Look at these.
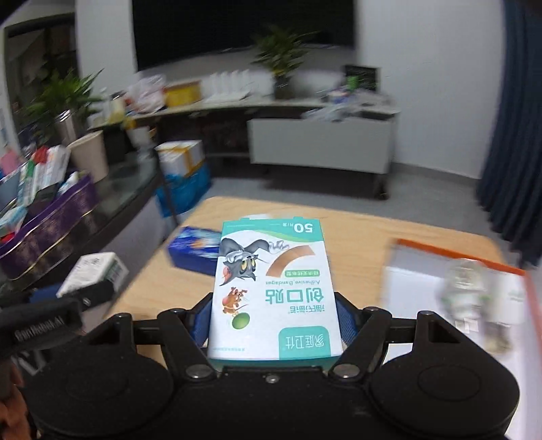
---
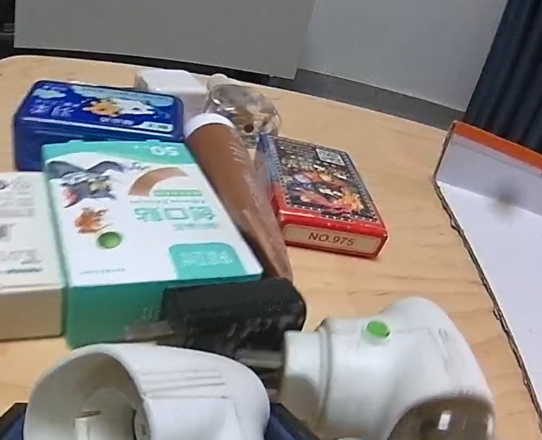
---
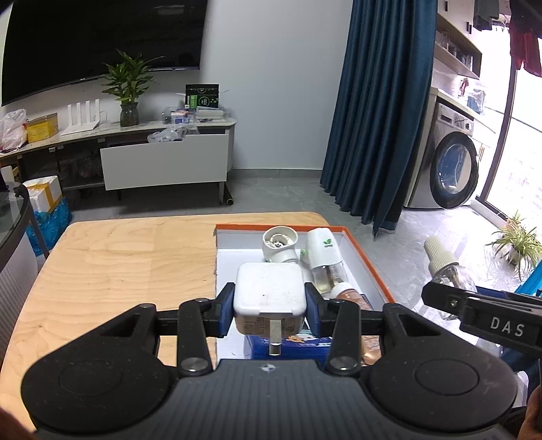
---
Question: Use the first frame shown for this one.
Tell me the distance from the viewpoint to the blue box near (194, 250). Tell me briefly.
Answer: Roughly 318 millimetres.

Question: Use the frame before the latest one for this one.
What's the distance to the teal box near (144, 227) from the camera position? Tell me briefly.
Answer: 195 millimetres, roughly.

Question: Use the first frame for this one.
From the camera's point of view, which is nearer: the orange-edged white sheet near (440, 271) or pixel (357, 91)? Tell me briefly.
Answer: The orange-edged white sheet near (440, 271).

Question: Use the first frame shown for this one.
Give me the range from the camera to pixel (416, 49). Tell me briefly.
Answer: Estimated at 890 millimetres.

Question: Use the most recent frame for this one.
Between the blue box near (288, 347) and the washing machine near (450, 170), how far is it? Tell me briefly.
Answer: Approximately 1705 millimetres.

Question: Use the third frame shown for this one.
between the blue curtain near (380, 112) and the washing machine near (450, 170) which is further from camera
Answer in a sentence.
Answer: The washing machine is farther.

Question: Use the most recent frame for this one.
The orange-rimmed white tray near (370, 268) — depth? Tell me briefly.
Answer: Depth: 359 millimetres.

